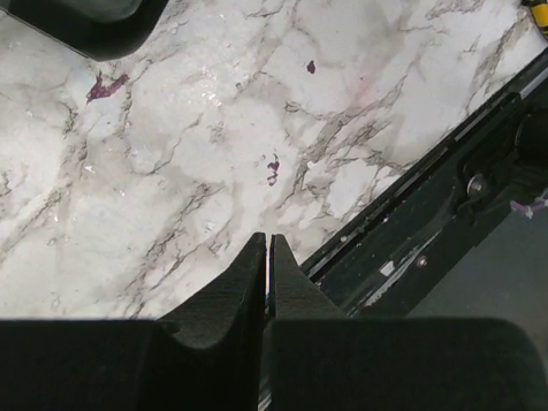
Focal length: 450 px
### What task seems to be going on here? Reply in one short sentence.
No clear task is visible, as my gripper is just held over a marbled surface with nothing in its grasp.

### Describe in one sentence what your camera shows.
A dark gripper points over a white and grey marbled surface with a few purple marks, with part of a black object at the top left, a dark frame along the right, and a bit of something yellow and black at the top right.

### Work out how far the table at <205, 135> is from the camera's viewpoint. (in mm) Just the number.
314

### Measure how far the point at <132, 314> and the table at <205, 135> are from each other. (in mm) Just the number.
140

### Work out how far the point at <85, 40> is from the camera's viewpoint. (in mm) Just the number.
176

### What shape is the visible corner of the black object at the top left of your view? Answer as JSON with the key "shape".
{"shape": "rounded"}

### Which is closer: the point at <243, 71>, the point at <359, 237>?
point at <243, 71>

